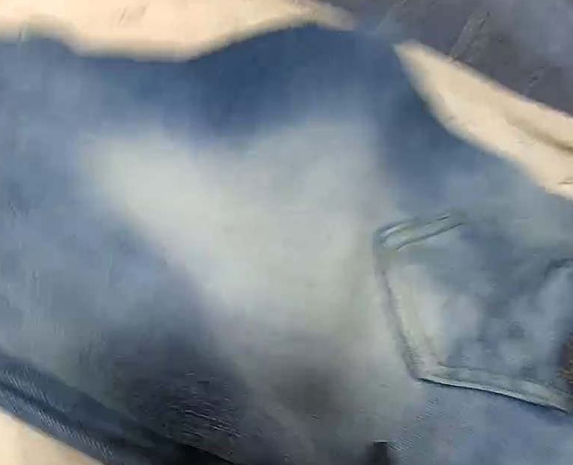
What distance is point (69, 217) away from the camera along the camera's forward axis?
162 mm

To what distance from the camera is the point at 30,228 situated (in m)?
0.16

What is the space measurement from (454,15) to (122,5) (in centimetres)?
30.4

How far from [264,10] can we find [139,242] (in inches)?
12.09

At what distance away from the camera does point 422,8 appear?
1.348 ft

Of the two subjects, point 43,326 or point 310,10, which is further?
point 310,10

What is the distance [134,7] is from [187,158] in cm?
22.1

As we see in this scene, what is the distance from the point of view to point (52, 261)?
152 millimetres

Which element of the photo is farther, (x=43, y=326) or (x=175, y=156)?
(x=175, y=156)

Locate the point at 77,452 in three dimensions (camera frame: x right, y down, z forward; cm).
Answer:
(-7.3, 7.1, 13.5)

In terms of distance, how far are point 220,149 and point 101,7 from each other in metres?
0.22

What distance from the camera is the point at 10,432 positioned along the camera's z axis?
0.431 ft

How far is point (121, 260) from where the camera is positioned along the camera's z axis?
15.9cm

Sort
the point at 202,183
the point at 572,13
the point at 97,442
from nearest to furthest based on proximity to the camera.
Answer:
the point at 97,442 < the point at 202,183 < the point at 572,13

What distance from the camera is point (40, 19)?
284 mm

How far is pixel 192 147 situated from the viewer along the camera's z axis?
0.18 m

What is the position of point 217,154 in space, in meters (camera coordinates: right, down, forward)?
(-0.027, -0.031, 0.183)

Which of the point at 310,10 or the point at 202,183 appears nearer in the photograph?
the point at 202,183

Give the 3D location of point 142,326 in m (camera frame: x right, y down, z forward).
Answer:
(-0.049, 0.030, 0.150)

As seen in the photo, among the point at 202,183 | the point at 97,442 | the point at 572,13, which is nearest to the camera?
the point at 97,442

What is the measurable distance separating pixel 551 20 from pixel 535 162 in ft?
0.55

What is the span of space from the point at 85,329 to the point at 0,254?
0.147 feet

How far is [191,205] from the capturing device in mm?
175
